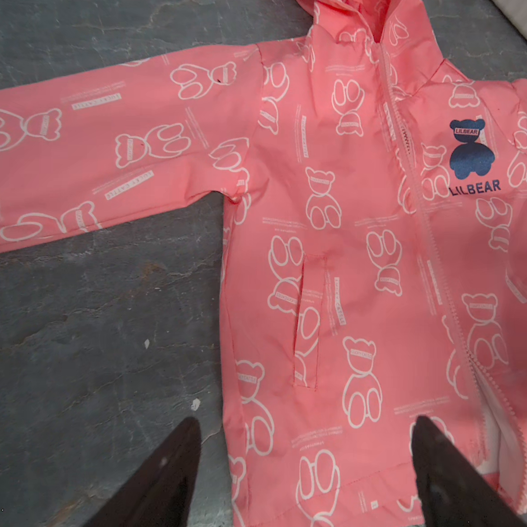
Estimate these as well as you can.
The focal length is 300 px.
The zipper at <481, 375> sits 10 inches from the gripper's fingertips.
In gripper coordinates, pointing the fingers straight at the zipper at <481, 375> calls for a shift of 6 inches right and 5 inches down.
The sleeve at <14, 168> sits 12 inches from the gripper's fingertips.
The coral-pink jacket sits 11 inches from the gripper's fingertips.
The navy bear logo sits 14 inches from the gripper's fingertips.
